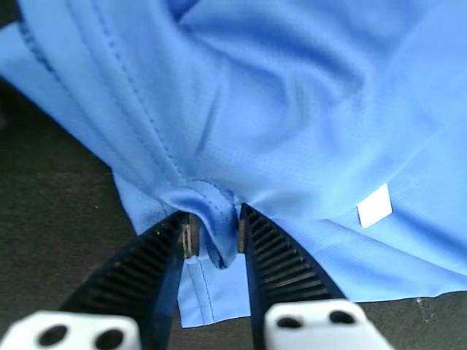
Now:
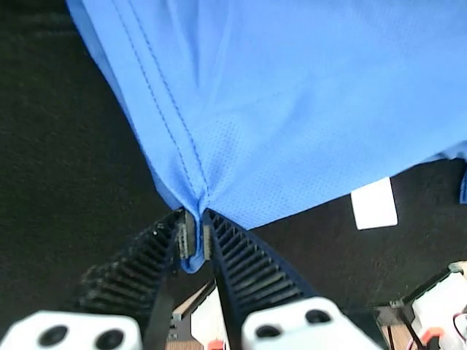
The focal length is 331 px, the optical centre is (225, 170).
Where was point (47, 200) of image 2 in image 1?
hidden
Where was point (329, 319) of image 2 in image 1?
on the gripper
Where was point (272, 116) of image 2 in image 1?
hidden
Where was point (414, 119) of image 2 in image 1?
out of view
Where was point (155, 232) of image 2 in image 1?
on the gripper
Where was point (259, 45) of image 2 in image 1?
[294, 194]
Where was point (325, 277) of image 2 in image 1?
out of view
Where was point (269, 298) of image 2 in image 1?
on the gripper
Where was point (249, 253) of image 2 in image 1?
on the gripper
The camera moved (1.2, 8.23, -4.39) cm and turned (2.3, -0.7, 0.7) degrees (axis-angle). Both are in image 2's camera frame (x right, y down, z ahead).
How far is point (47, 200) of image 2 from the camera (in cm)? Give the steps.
In image 1: hidden, so can't triangulate
Depth by eye ≈ 23.7 cm
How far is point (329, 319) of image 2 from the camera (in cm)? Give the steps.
In image 1: it moves with the camera, so can't triangulate
Depth by eye ≈ 7.7 cm
